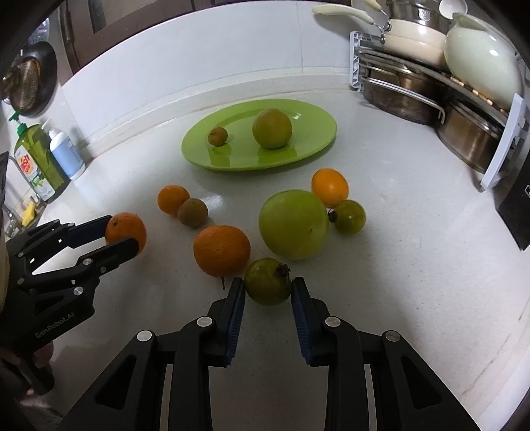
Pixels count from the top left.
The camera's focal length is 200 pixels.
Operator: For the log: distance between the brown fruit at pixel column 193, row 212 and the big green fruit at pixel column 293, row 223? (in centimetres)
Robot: The actual distance between the brown fruit at pixel column 193, row 212 and the big green fruit at pixel column 293, row 223 is close to 9.4 cm.
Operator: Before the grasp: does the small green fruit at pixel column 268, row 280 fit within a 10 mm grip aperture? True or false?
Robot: False
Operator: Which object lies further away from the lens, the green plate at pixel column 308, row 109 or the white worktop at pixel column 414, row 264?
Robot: Of the green plate at pixel column 308, row 109 and the white worktop at pixel column 414, row 264, the camera is farther from the green plate.
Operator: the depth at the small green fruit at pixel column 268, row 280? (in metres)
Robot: Looking through the camera, the small green fruit at pixel column 268, row 280 is about 0.111 m away.
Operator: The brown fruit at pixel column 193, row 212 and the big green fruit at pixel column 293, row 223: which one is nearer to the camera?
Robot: Depth-wise, of the brown fruit at pixel column 193, row 212 and the big green fruit at pixel column 293, row 223, the nearer is the big green fruit.
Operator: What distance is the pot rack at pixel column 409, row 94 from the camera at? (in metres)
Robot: The camera is separated from the pot rack at pixel column 409, row 94 by 0.233 m.
